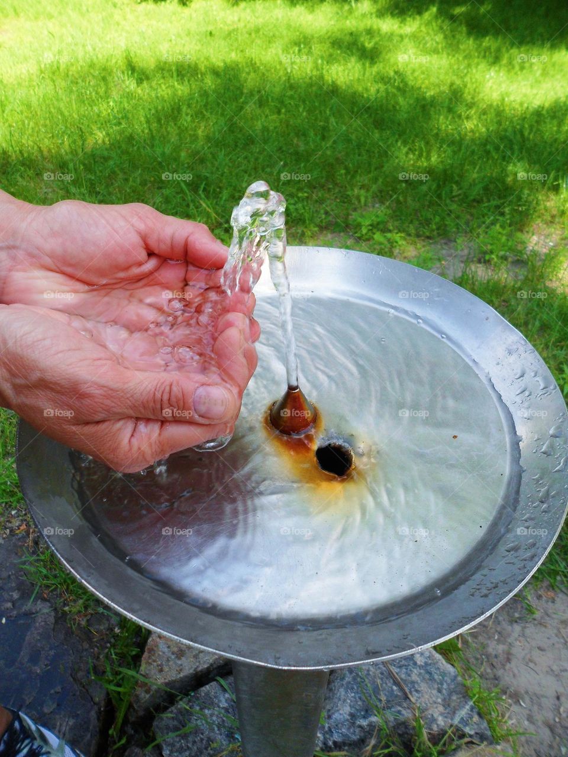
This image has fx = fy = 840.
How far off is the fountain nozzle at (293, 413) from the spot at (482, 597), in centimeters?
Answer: 18.5
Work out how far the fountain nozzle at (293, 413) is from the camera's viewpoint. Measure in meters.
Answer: 0.604
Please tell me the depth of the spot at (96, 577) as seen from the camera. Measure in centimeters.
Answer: 50.9
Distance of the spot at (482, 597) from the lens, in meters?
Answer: 0.503
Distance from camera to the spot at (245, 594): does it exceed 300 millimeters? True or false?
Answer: True.
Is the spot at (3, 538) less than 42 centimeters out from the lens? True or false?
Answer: False.
